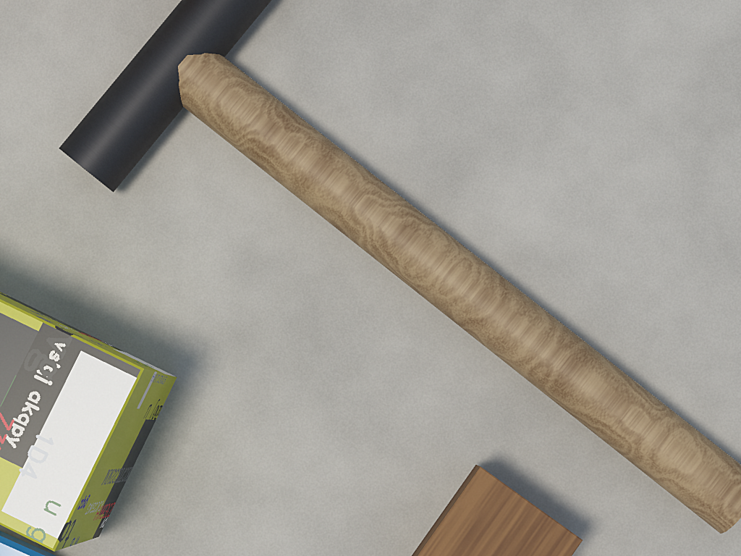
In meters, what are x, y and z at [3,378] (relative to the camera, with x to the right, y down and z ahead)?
(-0.124, 0.034, 0.508)

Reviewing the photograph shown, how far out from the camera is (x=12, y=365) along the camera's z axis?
0.509 meters

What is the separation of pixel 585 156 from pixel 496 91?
0.043 m

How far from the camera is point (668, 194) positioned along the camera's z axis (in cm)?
58.5

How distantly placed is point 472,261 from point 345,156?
0.206ft

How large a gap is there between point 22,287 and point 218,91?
11.0 centimetres

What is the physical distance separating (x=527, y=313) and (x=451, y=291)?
30 mm

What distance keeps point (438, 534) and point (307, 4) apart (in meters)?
0.214

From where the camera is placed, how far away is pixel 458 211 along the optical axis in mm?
586

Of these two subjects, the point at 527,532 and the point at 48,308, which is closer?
the point at 527,532

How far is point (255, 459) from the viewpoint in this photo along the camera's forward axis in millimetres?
578

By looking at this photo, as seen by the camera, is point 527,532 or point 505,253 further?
point 505,253

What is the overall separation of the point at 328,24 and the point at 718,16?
0.154 metres

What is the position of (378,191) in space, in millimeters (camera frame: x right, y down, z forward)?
(3, -32, 564)

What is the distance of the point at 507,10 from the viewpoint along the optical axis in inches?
23.39

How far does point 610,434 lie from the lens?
0.555 metres

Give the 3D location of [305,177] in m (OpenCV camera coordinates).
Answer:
(-0.025, -0.038, 0.565)

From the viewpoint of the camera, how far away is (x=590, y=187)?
0.586m

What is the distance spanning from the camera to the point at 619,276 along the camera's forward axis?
0.582m

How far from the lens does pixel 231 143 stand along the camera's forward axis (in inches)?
22.70
